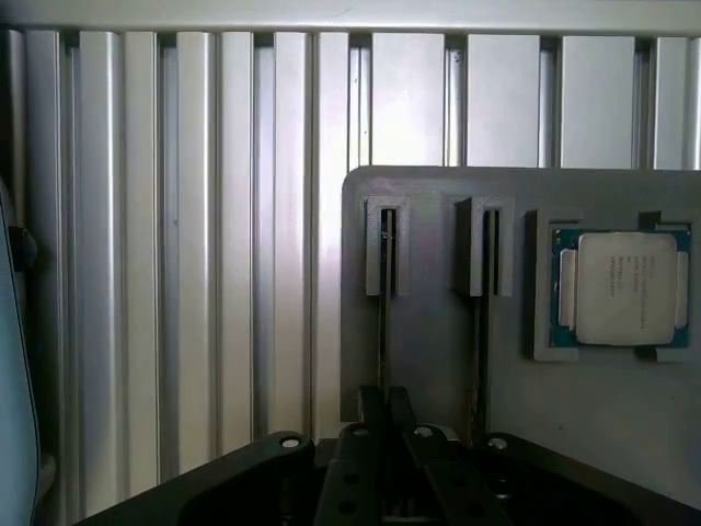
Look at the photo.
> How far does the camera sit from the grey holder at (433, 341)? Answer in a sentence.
I'd say 17.6 cm.
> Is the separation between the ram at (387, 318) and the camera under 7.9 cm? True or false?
False.
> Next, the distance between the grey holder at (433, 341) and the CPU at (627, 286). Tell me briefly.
Roughly 7.6 cm.
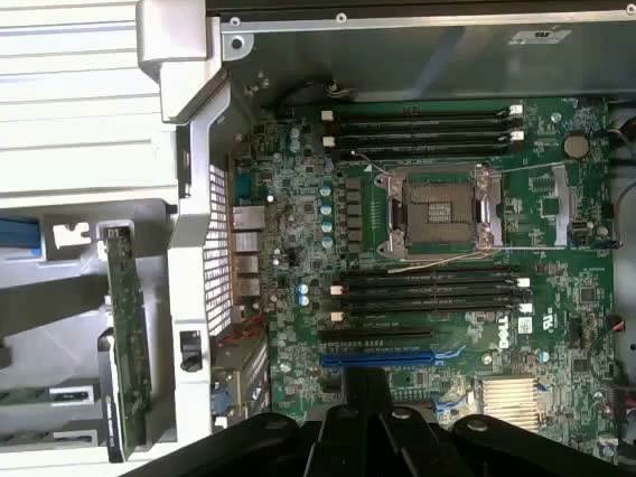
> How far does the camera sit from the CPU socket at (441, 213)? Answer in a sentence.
I'd say 35.2 cm.
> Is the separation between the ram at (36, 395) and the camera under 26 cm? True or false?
False.
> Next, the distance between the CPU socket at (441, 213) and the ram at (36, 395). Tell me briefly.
Roughly 36.7 cm.
